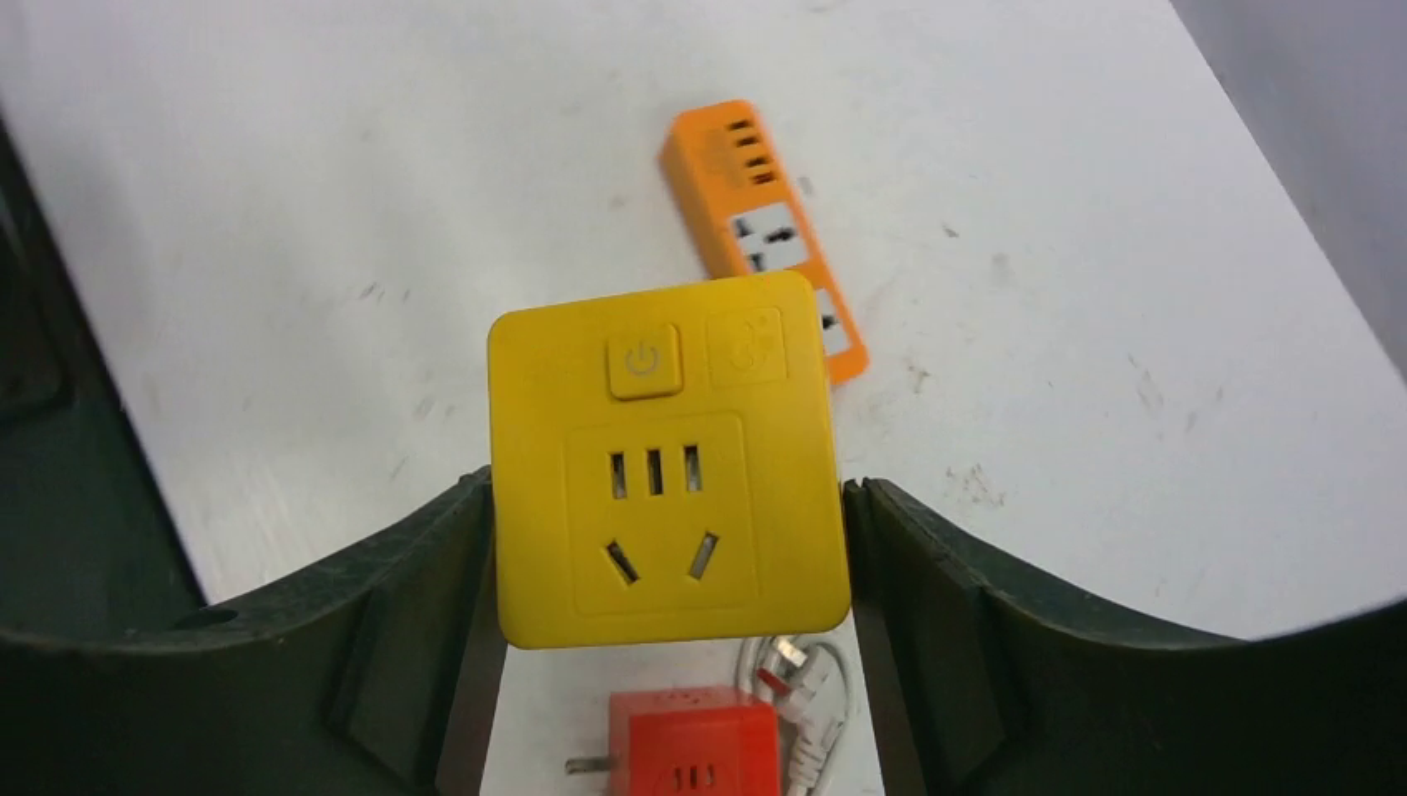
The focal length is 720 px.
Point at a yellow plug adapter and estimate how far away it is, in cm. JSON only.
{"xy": [671, 534], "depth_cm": 11.7}
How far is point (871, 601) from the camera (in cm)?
12.2
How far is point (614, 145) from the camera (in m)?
0.390
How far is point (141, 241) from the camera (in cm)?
32.1
